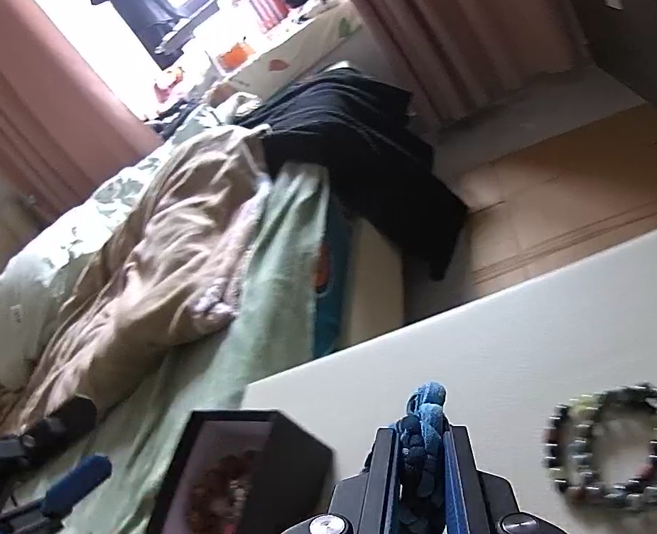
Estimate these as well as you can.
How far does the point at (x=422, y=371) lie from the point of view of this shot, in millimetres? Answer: I'd estimate 277 millimetres.
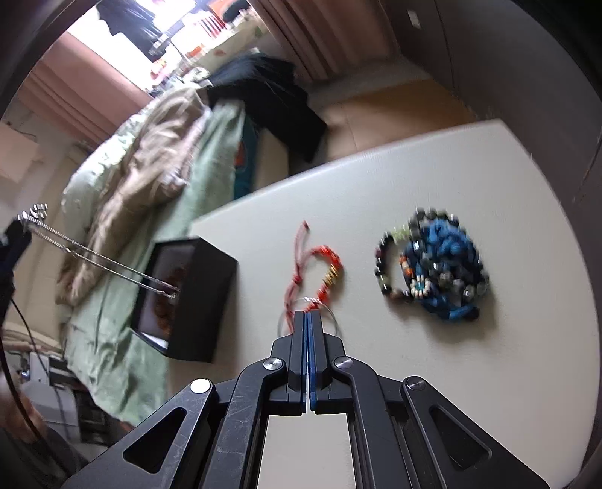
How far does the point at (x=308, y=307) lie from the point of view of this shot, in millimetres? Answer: I'd estimate 185 millimetres.
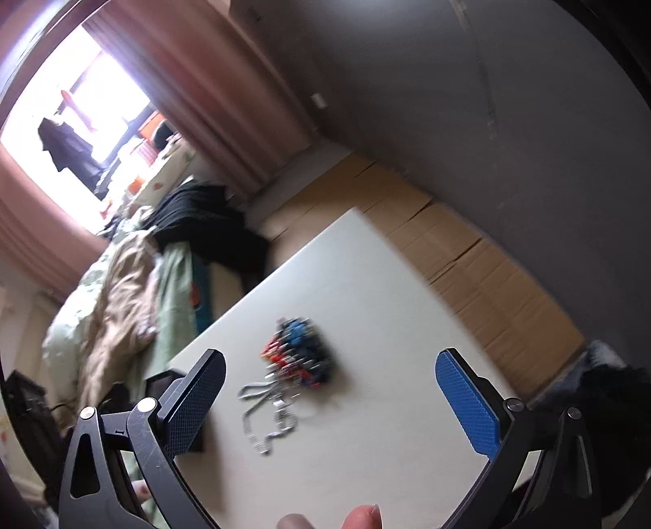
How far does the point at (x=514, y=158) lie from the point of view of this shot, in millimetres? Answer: I'd estimate 350 millimetres.
